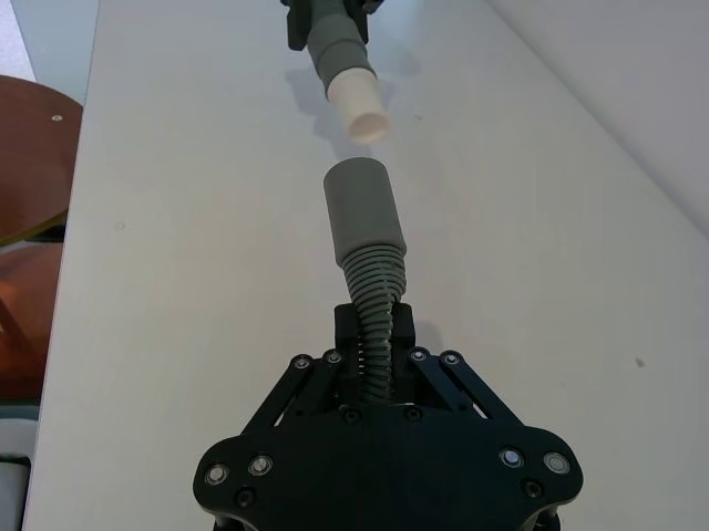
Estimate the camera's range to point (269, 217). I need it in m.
0.274 metres
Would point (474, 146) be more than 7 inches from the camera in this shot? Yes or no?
yes
